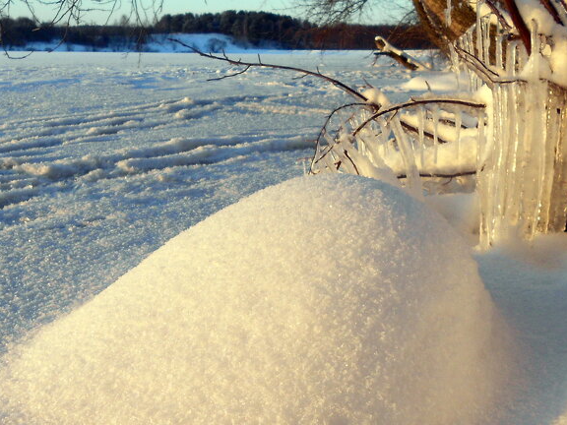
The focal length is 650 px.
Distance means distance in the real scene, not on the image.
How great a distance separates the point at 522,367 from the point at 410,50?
7.71 metres

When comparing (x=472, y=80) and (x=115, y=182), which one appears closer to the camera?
(x=472, y=80)

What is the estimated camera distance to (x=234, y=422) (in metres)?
1.03

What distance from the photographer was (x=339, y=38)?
514cm

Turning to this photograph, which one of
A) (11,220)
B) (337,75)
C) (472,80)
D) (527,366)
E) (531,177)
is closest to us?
(527,366)

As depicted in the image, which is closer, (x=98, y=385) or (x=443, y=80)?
(x=98, y=385)

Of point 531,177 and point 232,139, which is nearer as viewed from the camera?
point 531,177

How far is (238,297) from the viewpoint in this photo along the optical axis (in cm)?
119

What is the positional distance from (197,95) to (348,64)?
1058 cm

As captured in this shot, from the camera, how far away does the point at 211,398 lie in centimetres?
106

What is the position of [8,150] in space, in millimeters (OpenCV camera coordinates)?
(-1924, -438, 4452)

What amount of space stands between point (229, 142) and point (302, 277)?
3996 mm

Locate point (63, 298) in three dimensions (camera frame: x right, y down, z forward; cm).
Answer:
(-65, 25, 186)

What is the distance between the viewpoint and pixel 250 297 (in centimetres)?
119

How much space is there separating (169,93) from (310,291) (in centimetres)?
785

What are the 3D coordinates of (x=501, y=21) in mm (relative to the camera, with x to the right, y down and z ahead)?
(652, -575, 2091)

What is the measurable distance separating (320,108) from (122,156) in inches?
151

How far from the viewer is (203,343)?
114cm

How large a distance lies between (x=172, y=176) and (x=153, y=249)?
57.6 inches

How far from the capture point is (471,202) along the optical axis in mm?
2037

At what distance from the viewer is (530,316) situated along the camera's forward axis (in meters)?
1.48

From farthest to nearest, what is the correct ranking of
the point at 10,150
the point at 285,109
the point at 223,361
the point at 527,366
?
1. the point at 285,109
2. the point at 10,150
3. the point at 527,366
4. the point at 223,361

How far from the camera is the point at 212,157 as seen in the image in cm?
450
